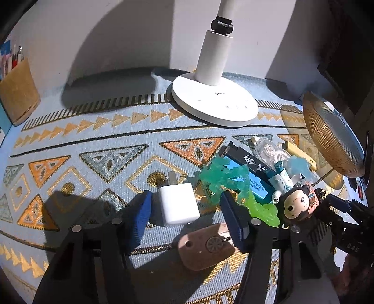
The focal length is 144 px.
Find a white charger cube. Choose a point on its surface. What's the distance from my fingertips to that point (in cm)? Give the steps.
Where the fingertips would meet: at (185, 194), depth ≈ 13.1 cm
White charger cube: at (179, 205), depth ≈ 10.1 cm
Forward = object depth - fingertip depth = 10.1 - 13.1 = -3.0 cm
Right of the fingertips ≈ -0.4 cm
Down from the fingertips ≈ 0.1 cm
Total distance = sqrt(forward^2 + right^2 + down^2) = sqrt((-3.0)^2 + (-0.4)^2 + 0.1^2) = 3.0 cm
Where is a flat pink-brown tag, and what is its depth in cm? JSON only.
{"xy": [205, 248], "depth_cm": 9.9}
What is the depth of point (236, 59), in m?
0.272
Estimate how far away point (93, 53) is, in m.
0.184
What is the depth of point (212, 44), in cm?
17.5
